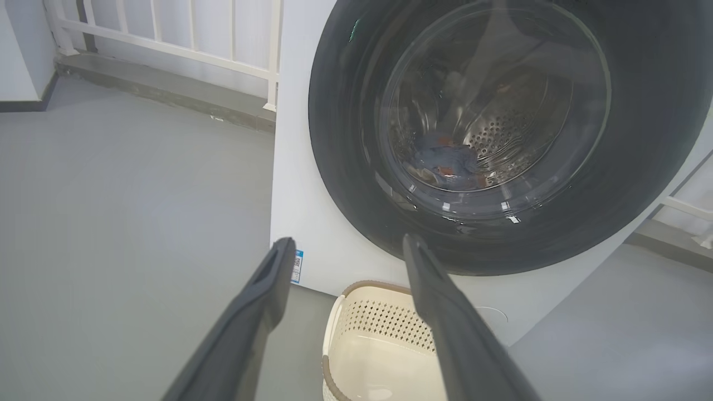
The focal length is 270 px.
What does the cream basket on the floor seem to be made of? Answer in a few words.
Molded plastic
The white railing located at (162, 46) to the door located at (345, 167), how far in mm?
1189
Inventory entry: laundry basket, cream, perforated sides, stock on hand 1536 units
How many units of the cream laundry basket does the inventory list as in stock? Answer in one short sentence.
The inventory lists 1536 units in stock.
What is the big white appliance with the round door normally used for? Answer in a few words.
Washing clothes
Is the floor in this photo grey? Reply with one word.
Yes
